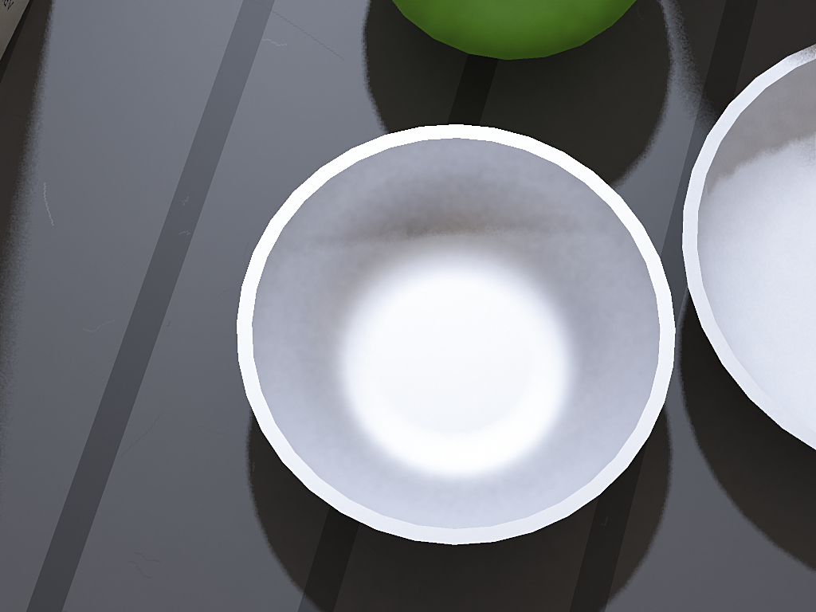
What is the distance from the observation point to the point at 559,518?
0.318 m

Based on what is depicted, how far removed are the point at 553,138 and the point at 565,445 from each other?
73 mm

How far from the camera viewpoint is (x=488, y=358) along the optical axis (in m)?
0.350

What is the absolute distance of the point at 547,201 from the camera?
0.348 meters

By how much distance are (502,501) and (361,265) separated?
60 millimetres

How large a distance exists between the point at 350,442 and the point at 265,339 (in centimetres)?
2.8

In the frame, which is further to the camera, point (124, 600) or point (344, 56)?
point (344, 56)

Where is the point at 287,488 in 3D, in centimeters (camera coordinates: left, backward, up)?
(2.5, -34.6, -3.8)

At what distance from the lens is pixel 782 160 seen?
1.177 feet

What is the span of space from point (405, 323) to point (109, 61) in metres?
0.093

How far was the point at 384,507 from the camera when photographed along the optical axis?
32.6 cm

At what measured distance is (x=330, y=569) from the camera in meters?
0.341

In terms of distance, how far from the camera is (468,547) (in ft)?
1.123

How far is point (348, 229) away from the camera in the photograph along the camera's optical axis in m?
0.350

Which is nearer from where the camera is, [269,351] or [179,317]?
[269,351]

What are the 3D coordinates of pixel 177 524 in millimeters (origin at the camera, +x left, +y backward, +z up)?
(48, -344, -46)

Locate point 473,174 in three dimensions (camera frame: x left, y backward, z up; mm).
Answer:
(-14, -349, 28)

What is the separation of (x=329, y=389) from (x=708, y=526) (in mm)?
84

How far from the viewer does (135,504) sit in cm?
34.5

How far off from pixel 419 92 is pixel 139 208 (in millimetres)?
68
